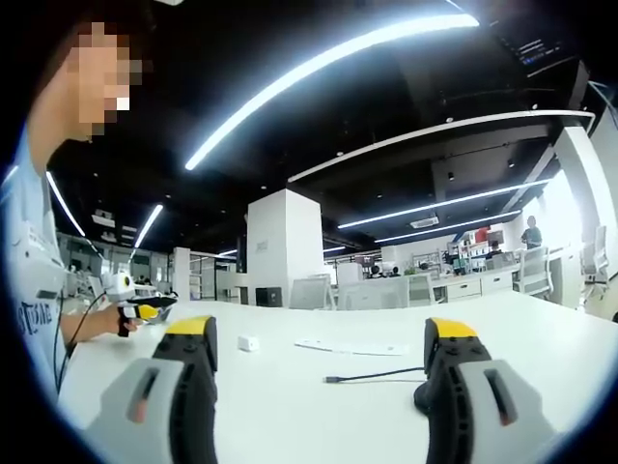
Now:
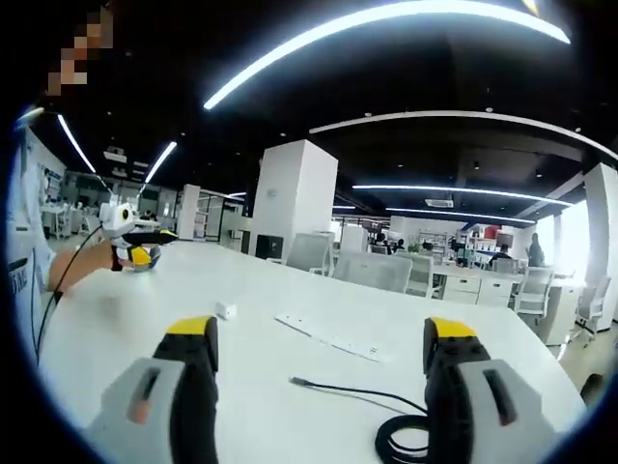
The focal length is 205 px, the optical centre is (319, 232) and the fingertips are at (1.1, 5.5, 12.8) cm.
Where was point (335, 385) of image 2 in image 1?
[365, 375]
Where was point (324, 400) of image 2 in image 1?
[357, 390]
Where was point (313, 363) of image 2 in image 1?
[339, 367]
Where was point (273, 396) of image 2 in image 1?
[311, 395]
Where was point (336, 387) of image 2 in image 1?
[367, 376]
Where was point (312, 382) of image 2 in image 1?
[343, 377]
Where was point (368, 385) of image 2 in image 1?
[395, 368]
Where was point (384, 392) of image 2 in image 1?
[414, 368]
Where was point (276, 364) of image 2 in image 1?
[305, 374]
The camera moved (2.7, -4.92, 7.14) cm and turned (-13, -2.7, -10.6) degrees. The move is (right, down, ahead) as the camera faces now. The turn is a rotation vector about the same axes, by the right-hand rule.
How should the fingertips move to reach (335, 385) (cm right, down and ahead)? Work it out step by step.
Match in image 1: (365, 375)
Lens distortion: large, but it has little effect on this depth
Corrected for the turn = (365, 375) rotated by (13, 2.7, 10.6) degrees = (349, 321)
Disparity in y = 321 - 385 = -64 px
Pixels from centre = 321 - 232 = 89 px
Depth = (focal length * move down - pixels from centre * move ahead) / disparity = (205 * (-4.92) - 89 * 7.14) / (-64) = (-1008.6 - 635.46) / (-64) = -1644.06 / (-64) = 25.7 cm
Right of the camera ~ 2.5 cm
Down from the camera ~ 24.3 cm
From the fingertips = (right, down, depth) - fingertips = (2.5, 24.3, 25.7) - (1.1, 5.5, 12.8) = (1.4, 18.8, 12.9) cm
Would closing now pinch that exact spot? no
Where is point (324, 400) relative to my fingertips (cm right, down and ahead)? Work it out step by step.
Match in image 1: (357, 390)
Lens distortion: too large to triangulate
Depth by eye ~ 21.2 cm
Right of the camera ~ 0.7 cm
Down from the camera ~ 23.3 cm
From the fingertips = (right, down, depth) - fingertips = (0.7, 23.3, 21.2) - (1.1, 5.5, 12.8) = (-0.4, 17.8, 8.4) cm
Would closing now pinch that exact spot? no
